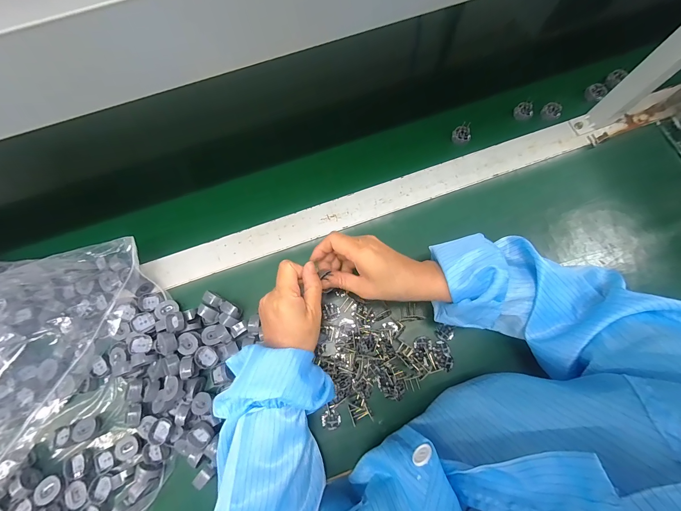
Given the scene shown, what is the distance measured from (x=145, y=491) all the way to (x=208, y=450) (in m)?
0.09

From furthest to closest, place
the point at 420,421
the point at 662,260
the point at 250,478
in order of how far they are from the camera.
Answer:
the point at 662,260 → the point at 420,421 → the point at 250,478

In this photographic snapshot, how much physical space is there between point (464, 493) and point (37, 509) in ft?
1.53

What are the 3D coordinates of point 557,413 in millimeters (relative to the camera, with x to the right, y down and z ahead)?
(173, 125, 236)

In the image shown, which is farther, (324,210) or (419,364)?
(324,210)

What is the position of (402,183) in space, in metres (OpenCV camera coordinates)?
(0.095, -0.110, 0.456)

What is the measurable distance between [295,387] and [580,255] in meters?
0.42

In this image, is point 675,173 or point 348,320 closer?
point 348,320

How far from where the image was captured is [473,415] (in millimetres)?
294

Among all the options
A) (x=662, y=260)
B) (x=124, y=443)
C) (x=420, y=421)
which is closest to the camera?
(x=420, y=421)

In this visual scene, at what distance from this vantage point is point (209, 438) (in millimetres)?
349

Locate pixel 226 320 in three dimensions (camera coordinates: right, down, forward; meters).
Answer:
(-0.148, 0.085, 0.386)

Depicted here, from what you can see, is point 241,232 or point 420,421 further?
point 241,232

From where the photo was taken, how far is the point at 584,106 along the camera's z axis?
1.605 feet

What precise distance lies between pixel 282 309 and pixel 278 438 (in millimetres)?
132

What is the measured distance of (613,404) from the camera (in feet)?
0.68

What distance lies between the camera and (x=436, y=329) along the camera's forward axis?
1.310ft

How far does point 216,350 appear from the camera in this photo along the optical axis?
1.290 feet

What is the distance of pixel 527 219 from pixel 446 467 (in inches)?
14.26

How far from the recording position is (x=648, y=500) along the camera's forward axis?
0.16 meters

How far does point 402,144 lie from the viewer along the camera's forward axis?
554 millimetres

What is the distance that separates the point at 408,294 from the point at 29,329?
0.50m

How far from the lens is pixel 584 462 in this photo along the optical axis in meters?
0.18
